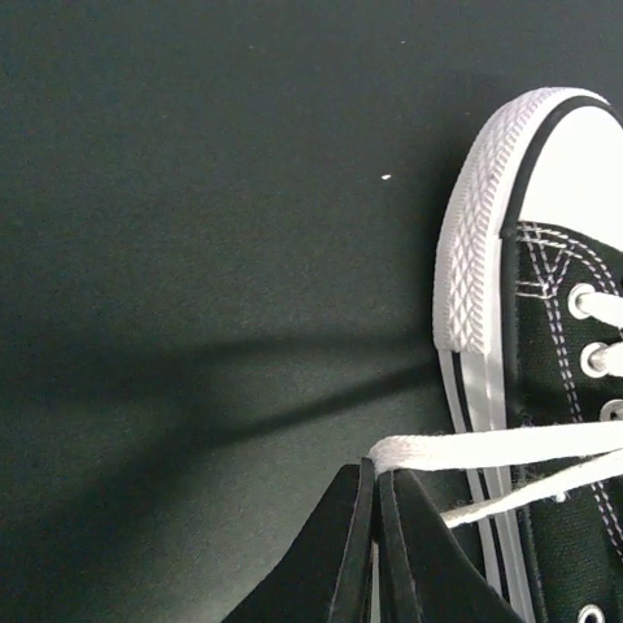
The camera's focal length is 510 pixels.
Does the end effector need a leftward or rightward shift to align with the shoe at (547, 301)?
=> Right.
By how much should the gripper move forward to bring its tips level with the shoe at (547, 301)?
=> About 0.049 m.
